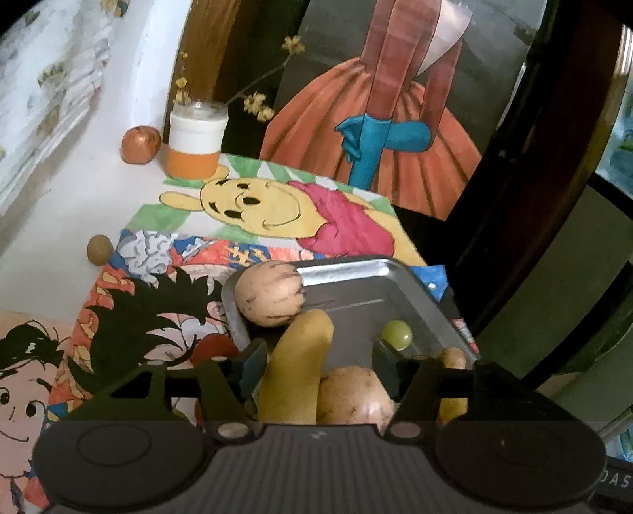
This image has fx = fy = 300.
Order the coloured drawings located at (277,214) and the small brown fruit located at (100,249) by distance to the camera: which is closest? small brown fruit
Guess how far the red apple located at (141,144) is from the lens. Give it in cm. 34.3
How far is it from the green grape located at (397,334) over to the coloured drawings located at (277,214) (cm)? 22.3
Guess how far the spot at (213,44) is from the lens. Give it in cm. 32.8
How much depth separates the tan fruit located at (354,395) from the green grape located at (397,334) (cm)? 8.0
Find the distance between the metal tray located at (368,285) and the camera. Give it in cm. 29.9
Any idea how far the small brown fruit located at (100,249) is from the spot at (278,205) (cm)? 24.3
